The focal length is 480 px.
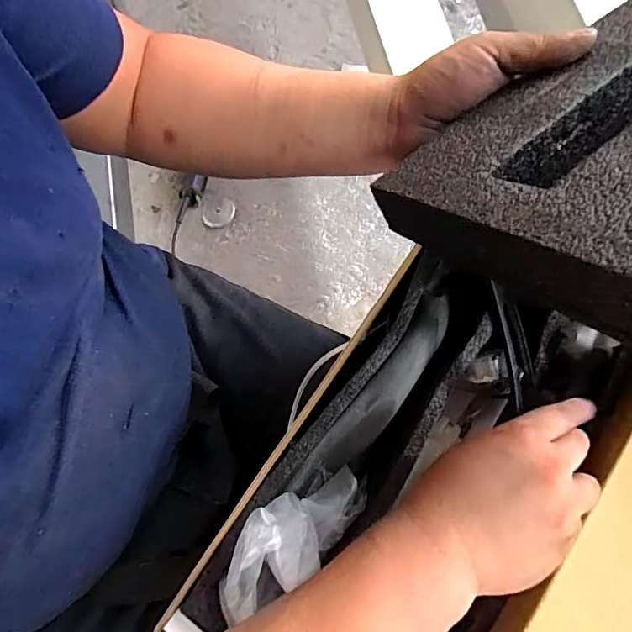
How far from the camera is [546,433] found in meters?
0.292

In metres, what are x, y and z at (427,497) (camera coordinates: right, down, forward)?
(0.065, 0.106, 0.281)

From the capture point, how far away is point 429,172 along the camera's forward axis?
27.0cm

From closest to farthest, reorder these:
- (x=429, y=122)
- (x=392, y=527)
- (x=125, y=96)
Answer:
(x=392, y=527) < (x=429, y=122) < (x=125, y=96)

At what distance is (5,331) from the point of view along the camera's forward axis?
0.243 m

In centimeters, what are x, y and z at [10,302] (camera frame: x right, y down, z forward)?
(-15.6, -0.7, 24.4)

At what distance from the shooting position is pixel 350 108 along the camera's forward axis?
33.3cm

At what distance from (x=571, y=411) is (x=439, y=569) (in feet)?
0.461

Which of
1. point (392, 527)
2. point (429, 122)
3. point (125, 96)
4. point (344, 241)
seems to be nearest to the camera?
point (392, 527)

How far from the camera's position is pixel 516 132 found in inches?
10.09

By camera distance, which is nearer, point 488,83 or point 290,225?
point 488,83

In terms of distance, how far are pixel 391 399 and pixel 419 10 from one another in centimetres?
67.0

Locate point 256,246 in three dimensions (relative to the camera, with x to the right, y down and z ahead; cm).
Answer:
(-13.0, -15.2, 105.1)

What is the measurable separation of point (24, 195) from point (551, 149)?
0.279 metres

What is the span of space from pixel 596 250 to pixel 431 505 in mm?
172

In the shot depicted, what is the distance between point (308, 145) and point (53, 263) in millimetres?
189

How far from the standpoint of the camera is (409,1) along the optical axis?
742 millimetres

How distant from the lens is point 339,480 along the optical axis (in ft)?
1.167

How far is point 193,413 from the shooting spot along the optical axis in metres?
0.426

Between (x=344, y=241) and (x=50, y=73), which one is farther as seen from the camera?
(x=344, y=241)

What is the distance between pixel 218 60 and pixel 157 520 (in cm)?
38.2

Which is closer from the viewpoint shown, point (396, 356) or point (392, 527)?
point (392, 527)

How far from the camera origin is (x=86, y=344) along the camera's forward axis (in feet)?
1.011
